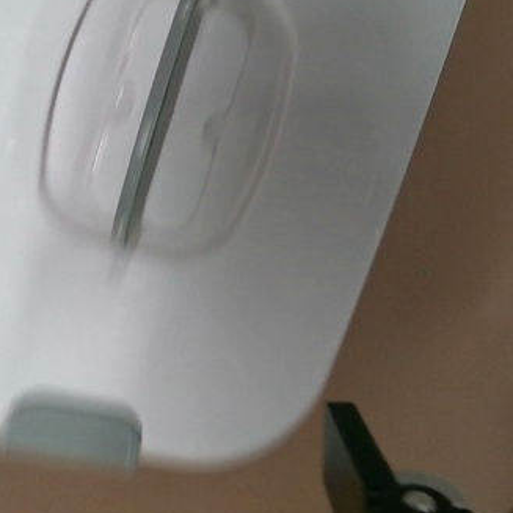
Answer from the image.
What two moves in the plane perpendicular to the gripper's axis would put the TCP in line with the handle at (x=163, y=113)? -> left: 0.2 cm / up: 8.6 cm
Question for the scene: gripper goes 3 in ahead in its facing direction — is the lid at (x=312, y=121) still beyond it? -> yes
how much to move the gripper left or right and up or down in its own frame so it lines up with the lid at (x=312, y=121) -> right: 6.6 cm / up: 8.3 cm
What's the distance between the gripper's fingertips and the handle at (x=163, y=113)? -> 13.9 cm
